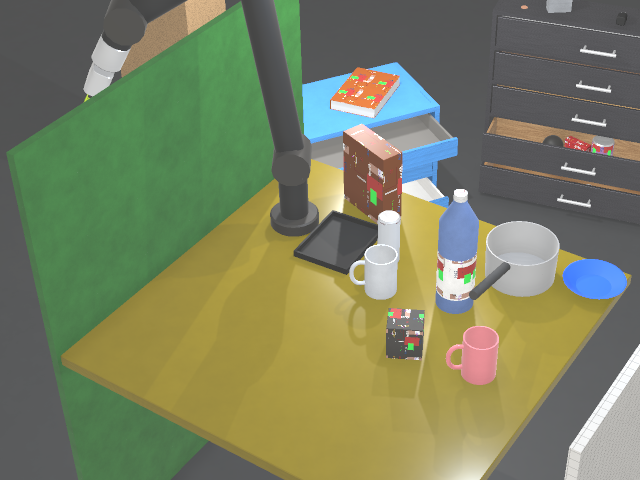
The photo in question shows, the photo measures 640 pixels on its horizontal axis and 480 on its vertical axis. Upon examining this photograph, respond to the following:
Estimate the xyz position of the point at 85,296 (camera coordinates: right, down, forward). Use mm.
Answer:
(-524, 126, 2690)

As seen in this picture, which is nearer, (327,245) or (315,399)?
(315,399)

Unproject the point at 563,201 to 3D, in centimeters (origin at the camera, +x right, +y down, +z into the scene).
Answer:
(83.5, -13.2, 412.6)

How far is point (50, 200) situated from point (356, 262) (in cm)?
71.9

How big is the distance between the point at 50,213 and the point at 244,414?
0.583 metres

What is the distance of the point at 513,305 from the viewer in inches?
109.61

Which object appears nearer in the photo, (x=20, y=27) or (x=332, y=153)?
(x=332, y=153)

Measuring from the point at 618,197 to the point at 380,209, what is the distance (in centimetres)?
137.8

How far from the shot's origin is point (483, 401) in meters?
2.544

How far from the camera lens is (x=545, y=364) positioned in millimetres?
2628

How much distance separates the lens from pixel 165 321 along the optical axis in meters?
2.769

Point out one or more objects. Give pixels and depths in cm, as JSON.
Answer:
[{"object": "box", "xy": [405, 334], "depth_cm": 260.5}, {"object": "pot", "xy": [520, 251], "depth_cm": 293.0}]

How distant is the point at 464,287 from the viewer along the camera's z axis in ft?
8.925

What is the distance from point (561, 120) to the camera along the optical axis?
13.469 feet

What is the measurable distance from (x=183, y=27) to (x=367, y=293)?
55.07 inches

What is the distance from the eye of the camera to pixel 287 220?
9.859 ft

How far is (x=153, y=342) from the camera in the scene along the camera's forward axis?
2.714 meters

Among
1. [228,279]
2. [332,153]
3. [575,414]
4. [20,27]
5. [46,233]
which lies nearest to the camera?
[46,233]
